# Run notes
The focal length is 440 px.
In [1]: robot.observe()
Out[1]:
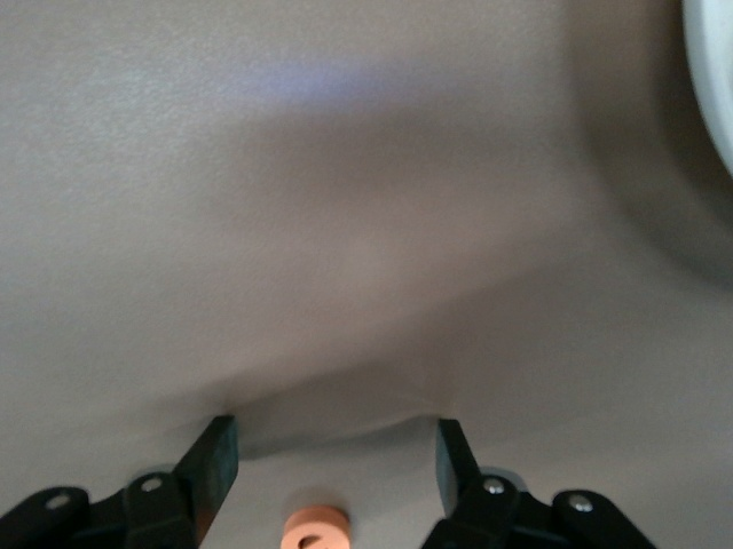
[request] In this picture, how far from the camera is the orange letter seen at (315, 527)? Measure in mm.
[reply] Approximately 160 millimeters.
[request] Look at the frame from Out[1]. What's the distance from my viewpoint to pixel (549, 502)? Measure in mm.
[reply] 169 millimeters from the camera.
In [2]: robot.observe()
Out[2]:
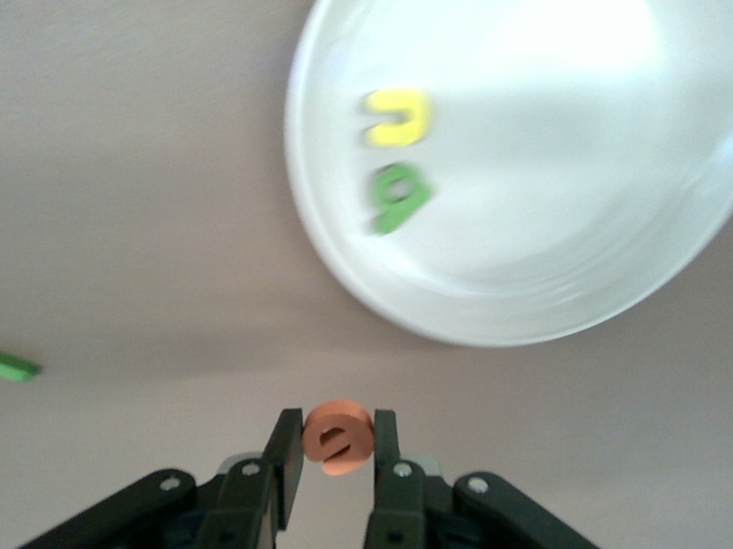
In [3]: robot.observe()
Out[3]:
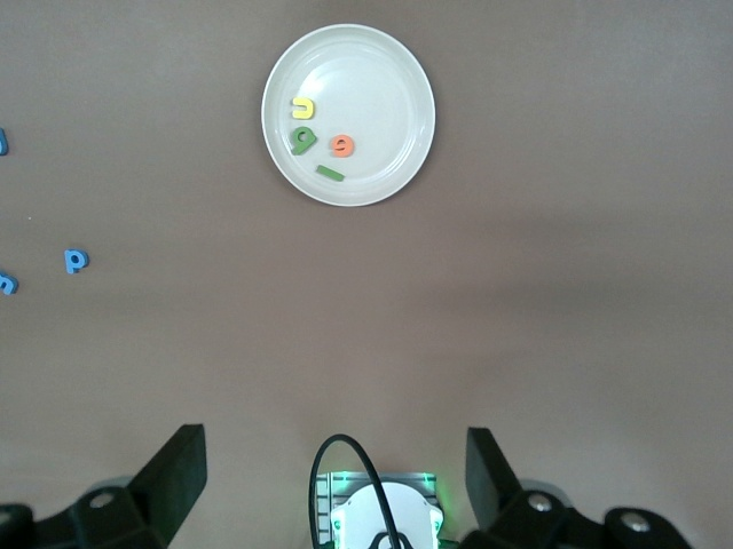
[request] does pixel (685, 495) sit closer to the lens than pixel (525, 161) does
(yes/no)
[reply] No
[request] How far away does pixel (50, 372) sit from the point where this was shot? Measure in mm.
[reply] About 648 millimeters from the camera.
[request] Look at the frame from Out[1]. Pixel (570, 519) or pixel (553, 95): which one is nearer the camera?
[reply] Pixel (570, 519) is nearer.
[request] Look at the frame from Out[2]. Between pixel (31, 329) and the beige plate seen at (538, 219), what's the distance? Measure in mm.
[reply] About 278 millimeters.
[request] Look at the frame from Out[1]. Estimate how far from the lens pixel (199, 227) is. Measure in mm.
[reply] It's 130 millimeters away.
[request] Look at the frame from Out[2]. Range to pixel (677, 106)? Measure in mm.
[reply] 194 millimeters or so.
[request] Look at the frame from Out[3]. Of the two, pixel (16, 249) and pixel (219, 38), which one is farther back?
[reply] Pixel (16, 249) is further.
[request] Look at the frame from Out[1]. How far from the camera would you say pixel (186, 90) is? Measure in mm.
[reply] Estimated at 118 millimeters.
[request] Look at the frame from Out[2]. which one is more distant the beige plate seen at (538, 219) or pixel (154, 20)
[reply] That would be the beige plate seen at (538, 219).
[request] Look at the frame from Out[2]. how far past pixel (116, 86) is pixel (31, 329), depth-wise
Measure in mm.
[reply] 51 millimeters.
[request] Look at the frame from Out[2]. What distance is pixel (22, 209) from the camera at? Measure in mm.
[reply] Estimated at 214 millimeters.
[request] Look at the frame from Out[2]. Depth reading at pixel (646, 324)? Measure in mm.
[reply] About 250 millimeters from the camera.
